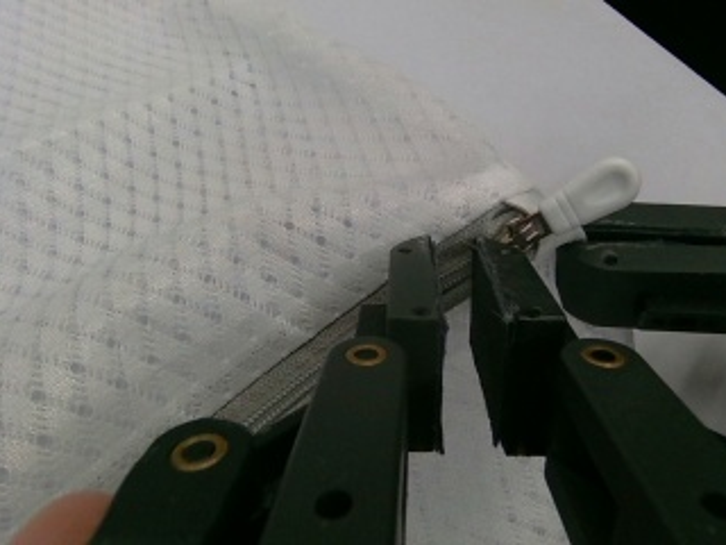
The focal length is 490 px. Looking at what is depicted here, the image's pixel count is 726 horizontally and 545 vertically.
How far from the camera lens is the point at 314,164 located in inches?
6.76

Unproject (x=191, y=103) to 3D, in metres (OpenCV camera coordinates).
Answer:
(-0.060, -0.059, 0.178)

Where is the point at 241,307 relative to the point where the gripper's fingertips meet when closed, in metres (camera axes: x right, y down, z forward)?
(-0.049, 0.007, 0.016)

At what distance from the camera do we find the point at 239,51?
19.7 cm

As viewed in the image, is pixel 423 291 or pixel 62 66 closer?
pixel 423 291

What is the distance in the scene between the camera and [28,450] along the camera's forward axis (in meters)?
0.097

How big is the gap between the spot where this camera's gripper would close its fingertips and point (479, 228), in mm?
15

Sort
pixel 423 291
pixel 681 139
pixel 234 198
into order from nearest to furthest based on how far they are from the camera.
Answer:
pixel 423 291 → pixel 234 198 → pixel 681 139

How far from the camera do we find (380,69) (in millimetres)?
204

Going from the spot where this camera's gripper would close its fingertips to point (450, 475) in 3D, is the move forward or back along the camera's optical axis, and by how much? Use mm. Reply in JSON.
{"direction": "forward", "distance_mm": 24}

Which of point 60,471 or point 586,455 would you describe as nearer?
point 586,455

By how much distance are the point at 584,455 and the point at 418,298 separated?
3.5 centimetres

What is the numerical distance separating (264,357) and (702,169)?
245mm

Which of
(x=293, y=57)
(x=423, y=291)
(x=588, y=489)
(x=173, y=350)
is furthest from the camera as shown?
(x=293, y=57)

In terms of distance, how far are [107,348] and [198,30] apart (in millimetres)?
144

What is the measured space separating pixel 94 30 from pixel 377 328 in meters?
0.167

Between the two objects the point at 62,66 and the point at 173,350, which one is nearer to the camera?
the point at 173,350

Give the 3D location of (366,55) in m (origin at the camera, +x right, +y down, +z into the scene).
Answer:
(0.002, -0.094, 0.213)

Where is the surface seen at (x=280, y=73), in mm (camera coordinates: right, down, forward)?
(-32, -77, 195)

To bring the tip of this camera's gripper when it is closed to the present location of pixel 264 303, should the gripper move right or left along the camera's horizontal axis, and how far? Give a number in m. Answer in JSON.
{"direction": "left", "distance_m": 0.044}

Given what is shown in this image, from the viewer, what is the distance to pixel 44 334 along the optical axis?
0.355 feet

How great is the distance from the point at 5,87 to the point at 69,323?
0.326 feet

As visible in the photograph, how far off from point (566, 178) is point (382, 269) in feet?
0.409

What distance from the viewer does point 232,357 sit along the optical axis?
11.8cm

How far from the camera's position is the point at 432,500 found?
0.425ft

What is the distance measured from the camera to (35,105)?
162mm

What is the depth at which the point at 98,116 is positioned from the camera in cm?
16.6
